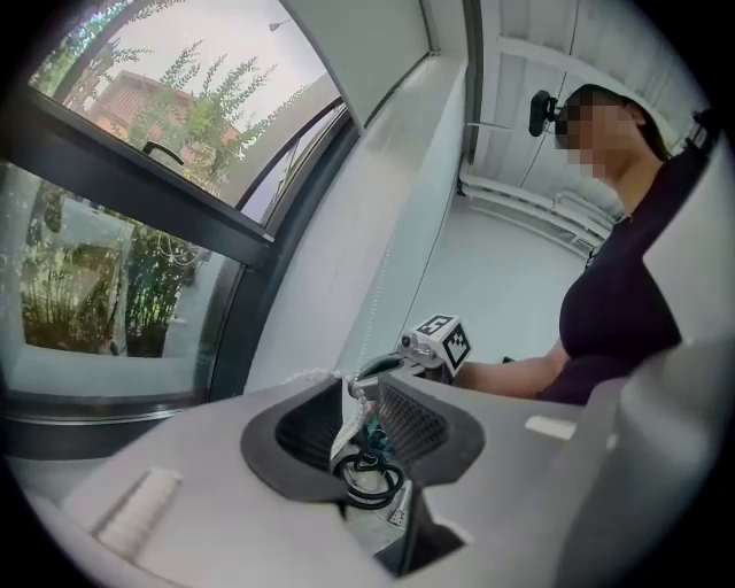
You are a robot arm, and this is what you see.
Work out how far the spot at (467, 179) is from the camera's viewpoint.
Approximately 140.6 centimeters

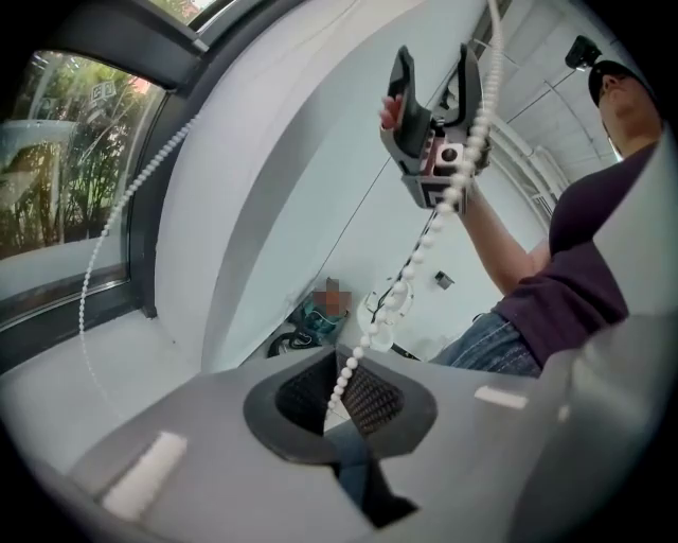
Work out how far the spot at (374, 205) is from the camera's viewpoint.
Approximately 153.0 centimeters

